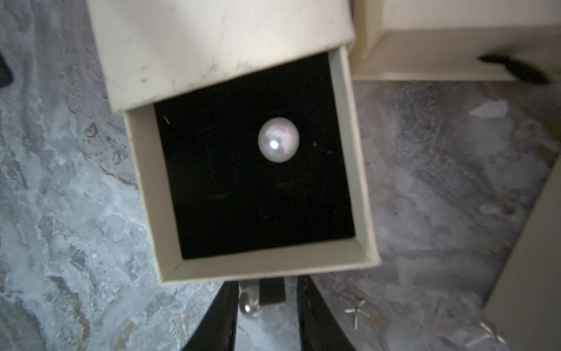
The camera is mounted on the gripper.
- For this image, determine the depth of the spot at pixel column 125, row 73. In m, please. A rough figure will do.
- Approx. 0.06 m.
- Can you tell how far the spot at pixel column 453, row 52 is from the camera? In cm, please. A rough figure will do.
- Approx. 6 cm.
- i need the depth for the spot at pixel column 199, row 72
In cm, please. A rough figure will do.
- Approx. 6 cm.
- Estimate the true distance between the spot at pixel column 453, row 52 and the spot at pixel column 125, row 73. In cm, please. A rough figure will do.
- Approx. 10 cm.
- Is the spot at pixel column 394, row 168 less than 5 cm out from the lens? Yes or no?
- No.
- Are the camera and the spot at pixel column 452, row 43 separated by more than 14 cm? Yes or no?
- No.
